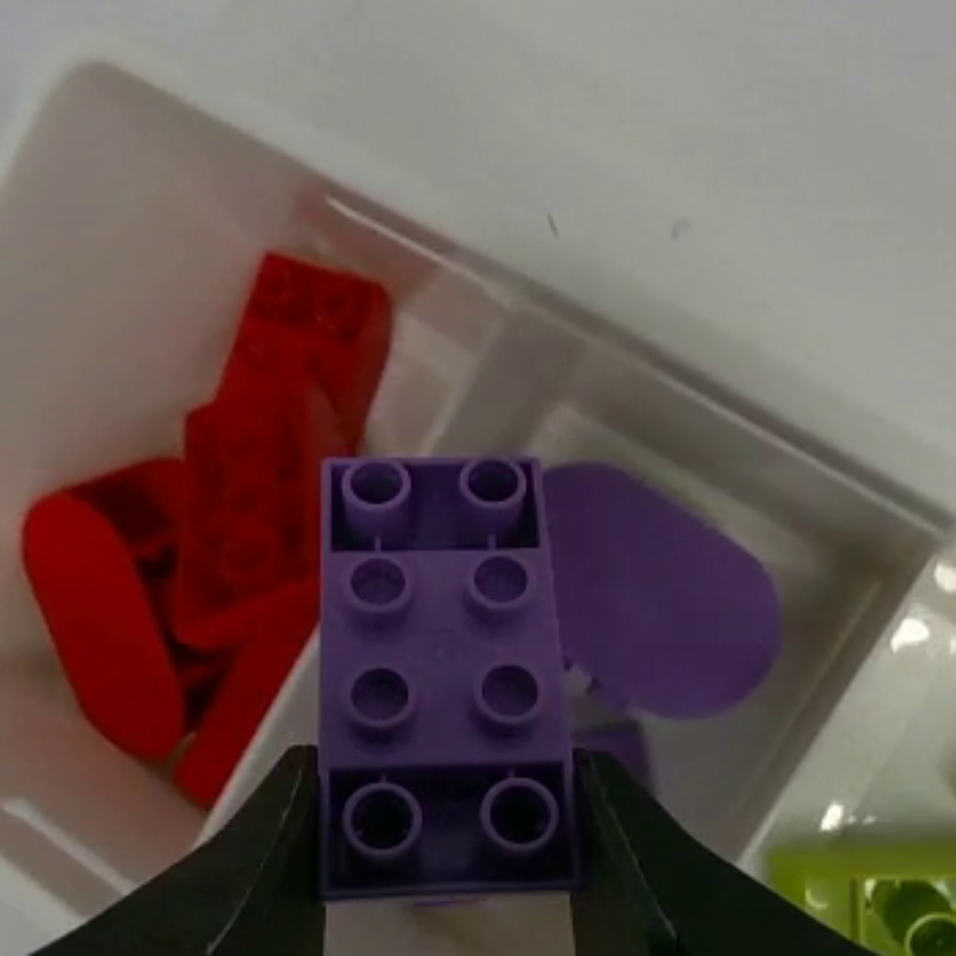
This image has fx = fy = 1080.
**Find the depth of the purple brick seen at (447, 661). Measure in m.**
~0.141 m

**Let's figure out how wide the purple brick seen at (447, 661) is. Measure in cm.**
~3.1 cm

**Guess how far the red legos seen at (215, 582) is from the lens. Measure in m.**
~0.215 m

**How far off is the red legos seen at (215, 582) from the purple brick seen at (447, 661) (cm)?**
~8.9 cm

